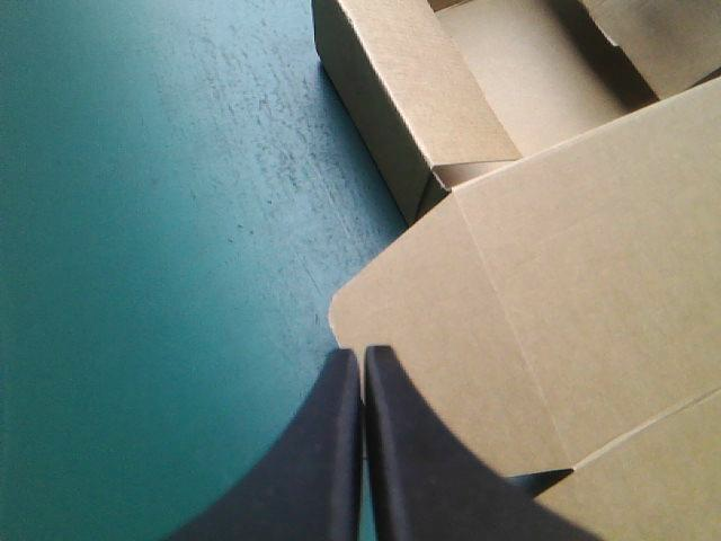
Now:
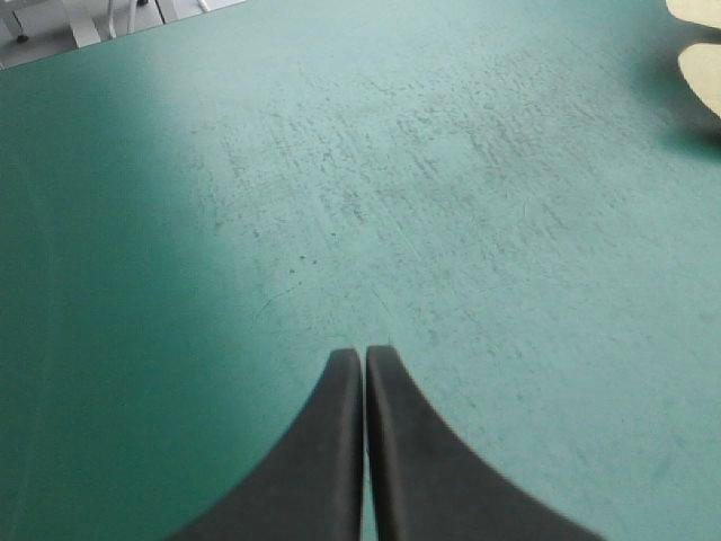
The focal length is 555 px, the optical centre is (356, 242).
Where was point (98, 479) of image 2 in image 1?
[69, 438]
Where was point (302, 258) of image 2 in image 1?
[239, 227]
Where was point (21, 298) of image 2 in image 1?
out of view
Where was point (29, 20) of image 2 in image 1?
out of view
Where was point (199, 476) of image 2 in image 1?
[157, 436]
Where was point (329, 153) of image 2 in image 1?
[265, 101]
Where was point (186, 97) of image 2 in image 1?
[104, 1]
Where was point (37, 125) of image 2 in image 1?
out of view
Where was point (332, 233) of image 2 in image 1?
[268, 201]
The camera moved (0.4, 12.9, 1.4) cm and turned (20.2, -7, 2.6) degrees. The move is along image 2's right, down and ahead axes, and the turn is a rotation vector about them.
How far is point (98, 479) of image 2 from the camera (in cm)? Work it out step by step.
Match in image 1: (69, 438)
Lens distortion: small
With the camera's turn undone = (69, 438) rotated by (-20.2, 7, -2.6) degrees = (114, 695)
Shift in y = 695 − 479 = 216 px
Pixels from centre = 695 − 242 = 453 px
Depth = (focal length × move down − pixels from centre × move ahead) ÷ shift = (555 × 12.9 − 453 × 1.4) ÷ 216 = (7159.5 − 634.2) ÷ 216 = 6525.3 ÷ 216 = 30.2 cm
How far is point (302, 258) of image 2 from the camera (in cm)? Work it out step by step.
Match in image 1: (239, 227)
Lens distortion: small
With the camera's turn undone = (239, 227) rotated by (-20.2, 7, -2.6) degrees = (309, 432)
Shift in y = 432 − 258 = 174 px
Pixels from centre = 432 − 242 = 190 px
Depth = (focal length × move down − pixels from centre × move ahead) ÷ shift = (555 × 12.9 − 190 × 1.4) ÷ 174 = (7159.5 − 266) ÷ 174 = 6893.5 ÷ 174 = 39.6 cm
